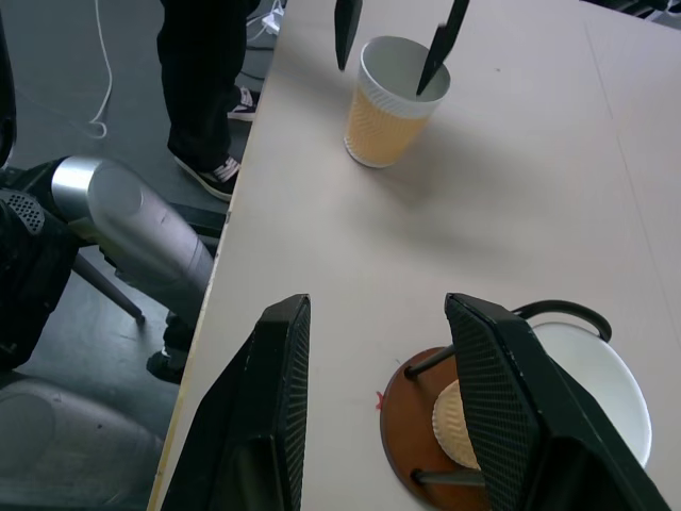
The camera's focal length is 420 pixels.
Not the length, the width: how wide is the loose paper cup? In mm, please. No need to be exact. A grasp on the loose paper cup requires a jaw opening of about 61mm.
What's the depth of the loose paper cup in this frame? In mm, please. No need to be exact. The camera sees the loose paper cup at a depth of 295mm.
